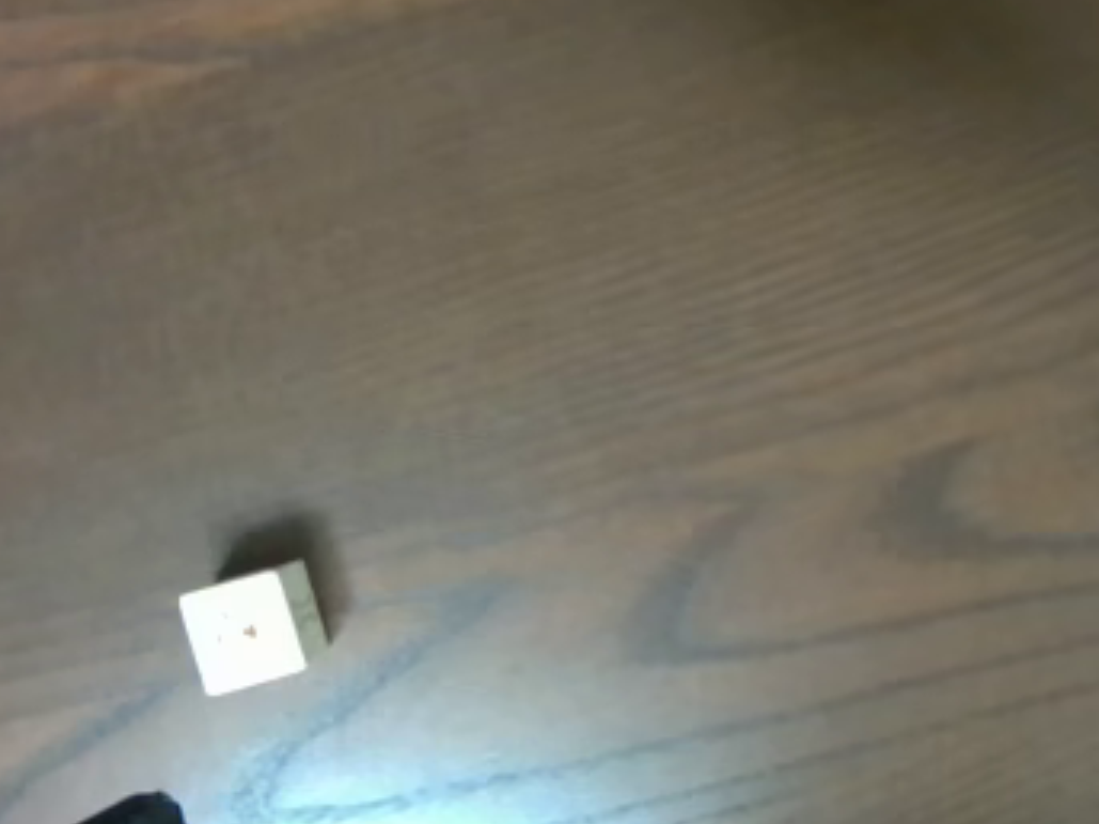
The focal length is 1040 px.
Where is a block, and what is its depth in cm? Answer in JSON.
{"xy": [254, 617], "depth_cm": 30.0}
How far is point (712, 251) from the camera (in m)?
0.336
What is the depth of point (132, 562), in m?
0.327
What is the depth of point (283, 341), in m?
0.327
